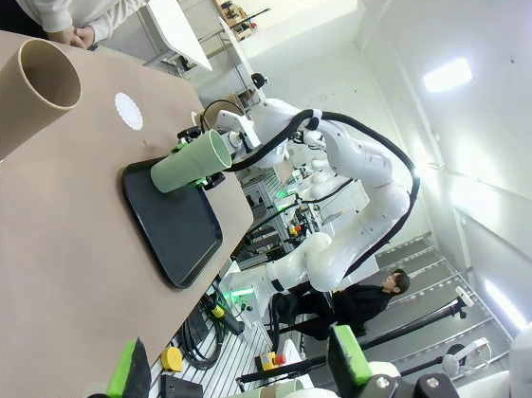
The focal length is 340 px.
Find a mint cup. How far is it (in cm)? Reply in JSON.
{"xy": [204, 157], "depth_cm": 64.7}
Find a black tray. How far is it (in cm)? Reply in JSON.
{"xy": [176, 221], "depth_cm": 74.0}
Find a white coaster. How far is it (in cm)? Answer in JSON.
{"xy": [128, 110], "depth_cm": 72.8}
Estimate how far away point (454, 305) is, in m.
0.70
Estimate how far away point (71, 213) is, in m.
0.46
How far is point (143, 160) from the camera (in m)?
0.71
